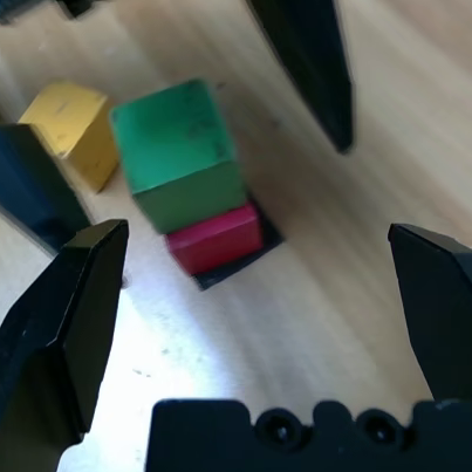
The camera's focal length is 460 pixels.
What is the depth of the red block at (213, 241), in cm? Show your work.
Actual span ~ 4.0 cm
Endpoints: (174, 258), (260, 223)
Span in pixels = sqrt((260 - 174)**2 + (258 - 223)**2) = 93 px
Distance = focal length * actual span / span in pixels = 460 * 4.0 / 93 = 19.8 cm
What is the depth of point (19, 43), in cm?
31.6
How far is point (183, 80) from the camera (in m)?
0.284
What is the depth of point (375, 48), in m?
0.272
